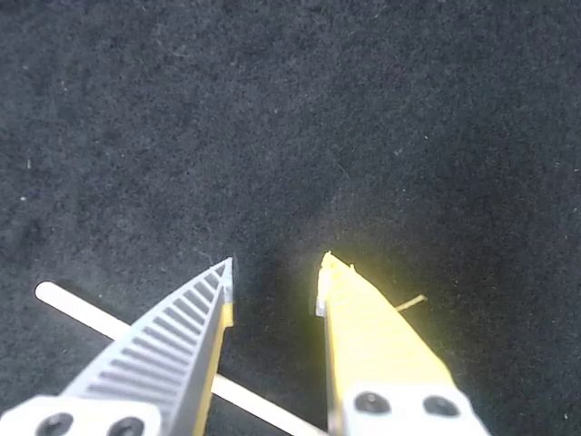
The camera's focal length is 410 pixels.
<question>What's the z-distance of pixel (105, 170) from the camera in millimetres? Number only.</question>
<answer>146</answer>
<question>How far away from the viewer does the chopstick seen at (83, 310) sit in millimetres? Number only.</question>
<answer>145</answer>
<question>Estimate, in the real 3D scene, the distance from pixel (348, 371) to the chopstick seen at (83, 310). Use millimetres. Number only.</question>
<answer>104</answer>
<question>Less than 300 millimetres between the lens and pixel (432, 46)?</question>
<answer>yep</answer>
<question>Pixel (134, 420): less than 41 millimetres from camera?</question>
<answer>nope</answer>
<question>Given 330 millimetres, is pixel (69, 45) nearer the camera than that?</question>
<answer>yep</answer>
